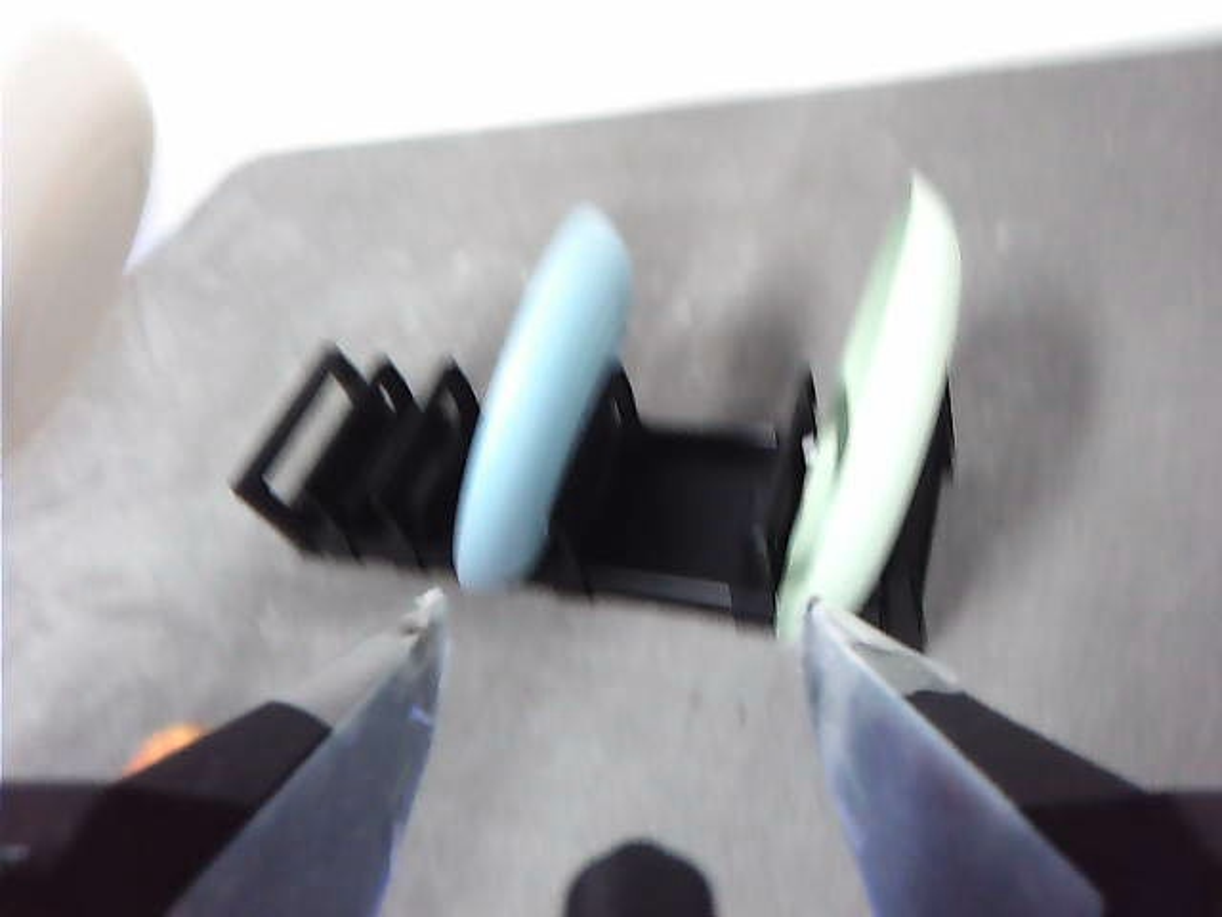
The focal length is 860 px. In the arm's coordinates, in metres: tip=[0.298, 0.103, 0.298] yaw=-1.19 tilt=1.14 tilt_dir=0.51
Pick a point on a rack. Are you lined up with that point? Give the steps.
Rack: at (686, 497)
Where the gripper would land if it went straight down: below the picture
Gap right in the picture ≈ -0.038 m
Gap up in the picture ≈ 0.252 m
Picture right, in the arm's axes = (cos(yaw), sin(yaw)) = (cos(-1.19), sin(-1.19)) = (0.372, -0.928)
Picture up, in the arm's axes = (-sin(yaw), cos(yaw)) = (0.928, 0.372)
Move = gap right × picture right + gap up × picture up = -0.038 × (0.372, -0.928) + 0.252 × (0.928, 0.372) = (0.220, 0.129) m
New position = tip + move = (0.298, 0.103) + (0.220, 0.129) = (0.518, 0.232) m
Length of the move = √(0.220² + 0.129²) = 0.255 m
Lined up (within 0.02 m)? 0.255 ≥ 0.02, so no
